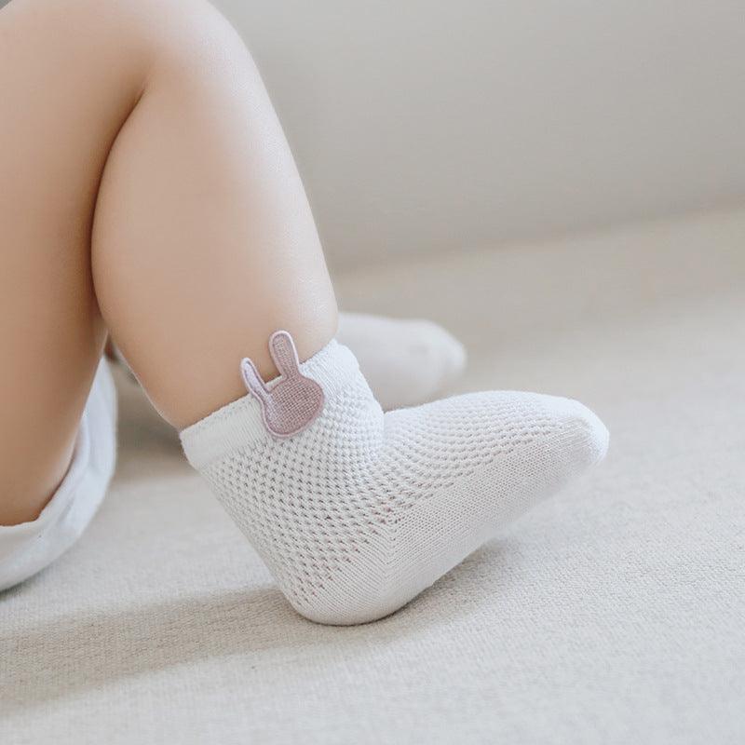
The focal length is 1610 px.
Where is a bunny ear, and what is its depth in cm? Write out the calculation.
Position in the image: (284, 353)
Edges: (277, 331), (291, 376)
Span in pixels = √((291 - 277)² + (376 - 331)²) = 47 px
Actual span ≈ 1.5 cm
Depth = focal length · actual span / span in pixels = 1610 · 1.5 / 47 = 51.4 cm
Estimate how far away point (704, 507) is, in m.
0.581
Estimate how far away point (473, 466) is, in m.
0.535
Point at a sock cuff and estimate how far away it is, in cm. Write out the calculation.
Position in the image: (250, 412)
Edges: (184, 453), (354, 356)
Span in pixels = √((354 - 184)² + (453 - 356)²) = 196 px
Actual span ≈ 6.4 cm
Depth = focal length · actual span / span in pixels = 1610 · 6.4 / 196 = 52.6 cm
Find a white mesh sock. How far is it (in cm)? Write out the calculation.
Position in the image: (382, 482)
Edges: (218, 497), (602, 456)
Span in pixels = √((602 - 218)² + (497 - 456)²) = 386 px
Actual span ≈ 12.7 cm
Depth = focal length · actual span / span in pixels = 1610 · 12.7 / 386 = 53.0 cm
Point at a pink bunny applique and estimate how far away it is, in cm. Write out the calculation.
Position in the image: (284, 391)
Edges: (269, 338), (296, 434)
Span in pixels = √((296 - 269)² + (434 - 338)²) = 100 px
Actual span ≈ 3.2 cm
Depth = focal length · actual span / span in pixels = 1610 · 3.2 / 100 = 51.5 cm
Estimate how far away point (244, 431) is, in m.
0.523
